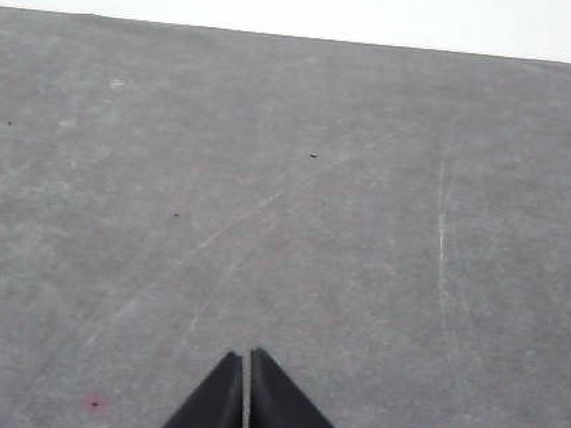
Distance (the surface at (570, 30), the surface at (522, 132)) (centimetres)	22.5
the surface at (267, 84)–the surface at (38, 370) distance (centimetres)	37.3
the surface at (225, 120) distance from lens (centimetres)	49.3
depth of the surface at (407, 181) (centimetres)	43.9
